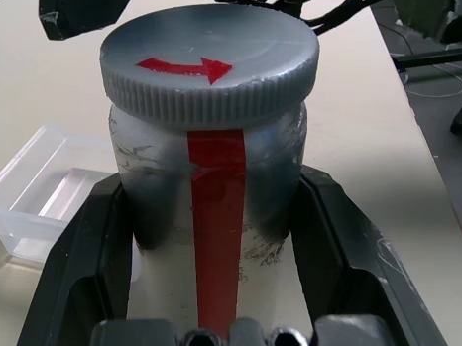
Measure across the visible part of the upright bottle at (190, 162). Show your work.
Real span ≈ 4.7 cm
Edges: (115, 150), (298, 180)
Span in the image = sqrt((298 - 115)^2 + (180 - 150)^2) = 185 px
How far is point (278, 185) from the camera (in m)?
0.096
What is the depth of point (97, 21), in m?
0.116
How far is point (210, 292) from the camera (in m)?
0.109
